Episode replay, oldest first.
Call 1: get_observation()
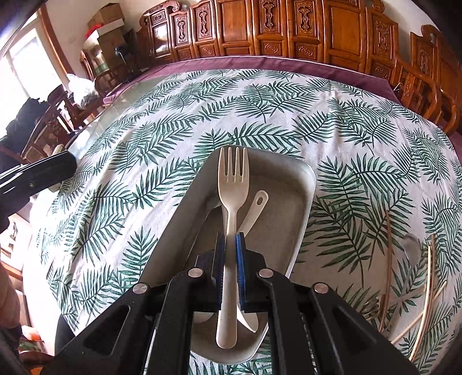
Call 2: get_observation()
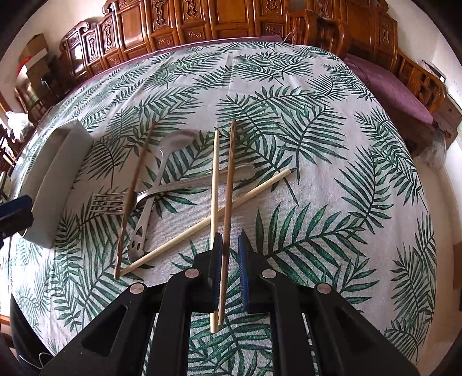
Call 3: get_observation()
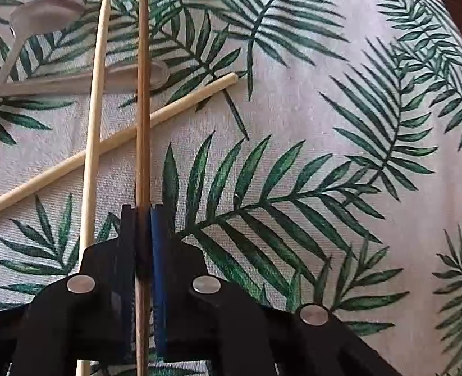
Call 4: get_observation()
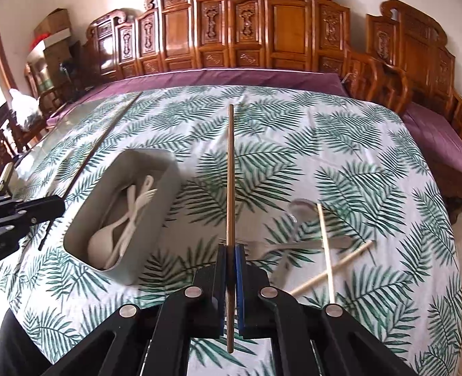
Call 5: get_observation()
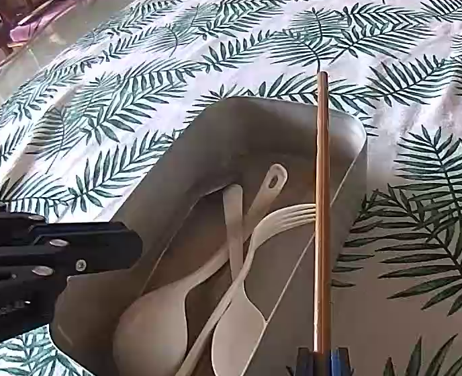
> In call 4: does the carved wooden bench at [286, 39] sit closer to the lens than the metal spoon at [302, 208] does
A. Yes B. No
B.
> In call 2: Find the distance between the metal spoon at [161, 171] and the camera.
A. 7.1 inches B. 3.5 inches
A.
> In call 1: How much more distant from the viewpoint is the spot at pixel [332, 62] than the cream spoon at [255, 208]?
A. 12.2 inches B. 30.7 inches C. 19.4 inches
C.
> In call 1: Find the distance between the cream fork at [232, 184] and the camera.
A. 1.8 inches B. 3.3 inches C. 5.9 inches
C.
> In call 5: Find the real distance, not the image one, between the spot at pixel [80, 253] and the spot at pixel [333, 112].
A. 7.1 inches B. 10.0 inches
A.
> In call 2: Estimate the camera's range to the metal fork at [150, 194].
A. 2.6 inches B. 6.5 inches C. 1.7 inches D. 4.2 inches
B.
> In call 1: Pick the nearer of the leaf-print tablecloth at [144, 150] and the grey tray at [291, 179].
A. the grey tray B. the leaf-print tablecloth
A.
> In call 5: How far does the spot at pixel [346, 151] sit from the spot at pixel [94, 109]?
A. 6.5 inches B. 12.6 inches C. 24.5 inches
B.
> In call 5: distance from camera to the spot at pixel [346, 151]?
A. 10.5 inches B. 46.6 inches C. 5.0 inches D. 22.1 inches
A.
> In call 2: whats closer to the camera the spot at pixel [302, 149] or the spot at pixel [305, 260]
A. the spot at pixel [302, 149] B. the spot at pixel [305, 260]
B.
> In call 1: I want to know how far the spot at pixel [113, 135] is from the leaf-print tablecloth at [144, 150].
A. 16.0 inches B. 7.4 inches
B.
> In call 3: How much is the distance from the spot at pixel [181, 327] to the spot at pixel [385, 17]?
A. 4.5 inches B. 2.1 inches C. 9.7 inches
C.
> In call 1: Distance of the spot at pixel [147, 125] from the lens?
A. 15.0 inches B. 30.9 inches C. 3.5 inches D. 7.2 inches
A.
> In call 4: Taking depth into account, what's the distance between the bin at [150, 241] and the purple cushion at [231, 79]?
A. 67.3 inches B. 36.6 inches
B.
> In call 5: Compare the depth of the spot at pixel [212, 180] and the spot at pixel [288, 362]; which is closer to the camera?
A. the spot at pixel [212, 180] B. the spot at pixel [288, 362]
B.
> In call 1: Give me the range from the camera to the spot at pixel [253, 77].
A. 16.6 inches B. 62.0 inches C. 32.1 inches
A.
